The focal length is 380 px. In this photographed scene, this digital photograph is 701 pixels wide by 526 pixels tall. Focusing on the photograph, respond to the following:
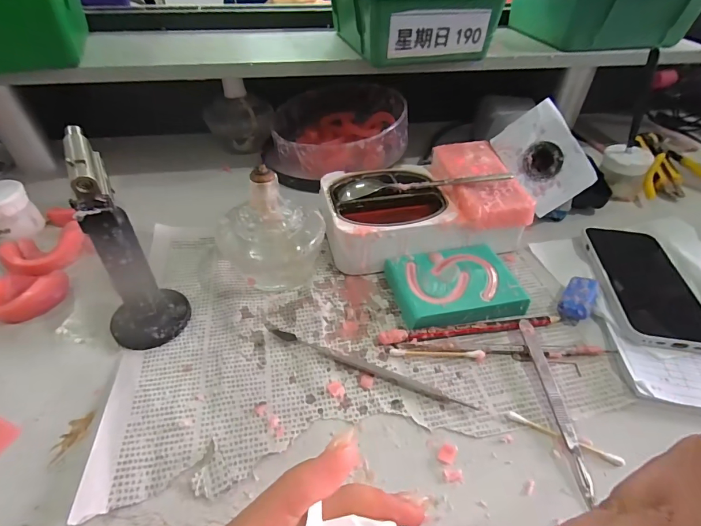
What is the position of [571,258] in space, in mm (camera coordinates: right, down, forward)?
(227, -4, 394)

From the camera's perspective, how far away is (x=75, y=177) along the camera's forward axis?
223mm

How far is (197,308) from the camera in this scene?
0.336m

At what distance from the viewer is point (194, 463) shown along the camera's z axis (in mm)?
241

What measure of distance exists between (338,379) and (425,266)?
13.3 centimetres

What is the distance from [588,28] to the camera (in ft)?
1.470

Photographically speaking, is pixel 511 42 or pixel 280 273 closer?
pixel 280 273

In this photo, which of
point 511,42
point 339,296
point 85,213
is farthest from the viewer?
point 511,42

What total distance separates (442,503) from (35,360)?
1.042 feet

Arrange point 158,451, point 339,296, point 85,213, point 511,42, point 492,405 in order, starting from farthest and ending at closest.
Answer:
point 511,42
point 339,296
point 492,405
point 158,451
point 85,213

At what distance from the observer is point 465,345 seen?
0.994 feet

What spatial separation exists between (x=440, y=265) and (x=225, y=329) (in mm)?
198

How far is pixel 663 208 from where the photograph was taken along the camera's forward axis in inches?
18.29

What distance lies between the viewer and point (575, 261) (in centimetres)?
38.7

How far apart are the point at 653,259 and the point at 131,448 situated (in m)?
0.472

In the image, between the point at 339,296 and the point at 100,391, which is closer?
the point at 100,391

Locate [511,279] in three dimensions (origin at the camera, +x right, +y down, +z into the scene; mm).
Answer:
(145, 15, 345)

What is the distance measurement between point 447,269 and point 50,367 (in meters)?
0.333

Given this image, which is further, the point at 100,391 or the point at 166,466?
the point at 100,391

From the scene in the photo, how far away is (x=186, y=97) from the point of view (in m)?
0.517

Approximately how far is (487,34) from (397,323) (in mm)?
327

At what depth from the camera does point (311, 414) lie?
0.874 ft

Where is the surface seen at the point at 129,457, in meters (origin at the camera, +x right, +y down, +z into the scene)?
(-0.140, 0.123, 0.242)
